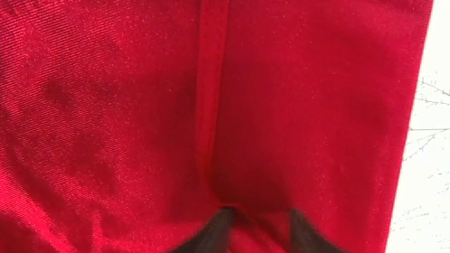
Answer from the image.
Operator: The red cloth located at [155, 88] left of the gripper?
Robot: Yes.
Operator: What is the depth gap between the gripper fingertips and the red cloth, along the approach direction only, in millimeters?
Robot: 19
